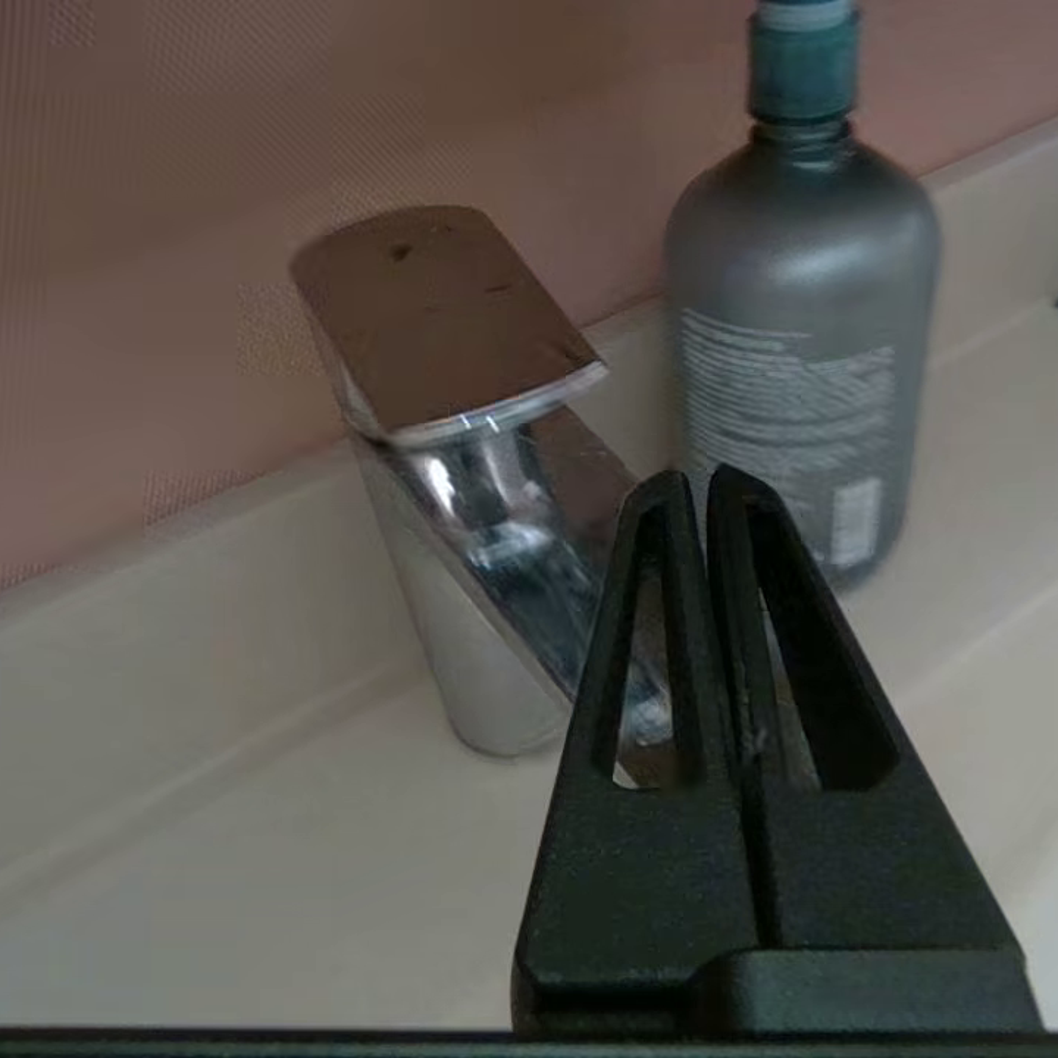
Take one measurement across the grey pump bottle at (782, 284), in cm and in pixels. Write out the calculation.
Real size ~ 7.3 cm
Edge pixels: (666, 269), (934, 305)
Size in pixels = sqrt((934 - 666)**2 + (305 - 269)**2) = 270 px
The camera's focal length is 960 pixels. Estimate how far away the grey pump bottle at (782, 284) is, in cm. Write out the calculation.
Depth = focal length * real size / size in pixels = 960 * 7.3 / 270 = 26.0 cm
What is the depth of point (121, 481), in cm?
26.7
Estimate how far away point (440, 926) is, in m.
0.27
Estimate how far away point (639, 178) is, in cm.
30.6
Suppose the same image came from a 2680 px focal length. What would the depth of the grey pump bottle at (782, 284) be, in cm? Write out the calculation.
Depth = focal length * real size / size in pixels = 2680 * 7.3 / 270 = 72.5 cm
